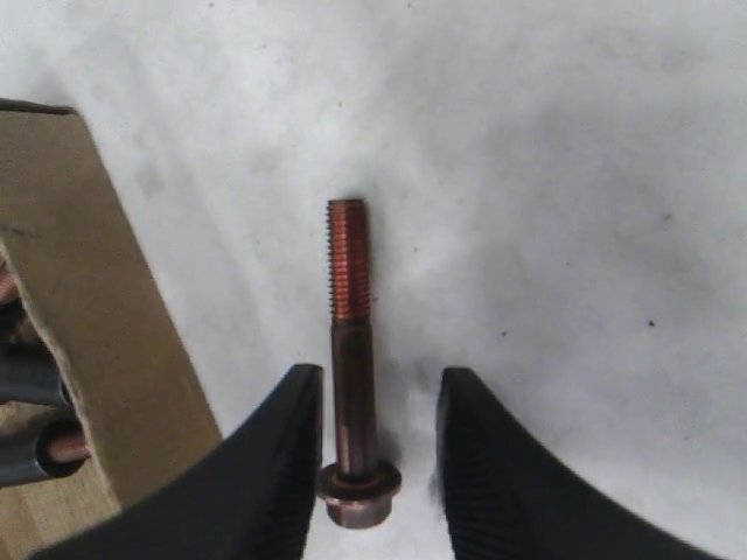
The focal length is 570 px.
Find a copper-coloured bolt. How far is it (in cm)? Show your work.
Pixel: (350, 350)
Edge pixels: (358, 528), (367, 207)
Apparent size = sqrt((367 - 358)^2 + (528 - 207)^2) = 321 px
True size: about 7.2 cm
Depth = focal length * true size / apparent size = 570 * 7.2 / 321 = 12.8 cm
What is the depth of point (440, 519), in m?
0.137
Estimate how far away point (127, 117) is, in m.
0.159
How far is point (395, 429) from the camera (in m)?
0.138
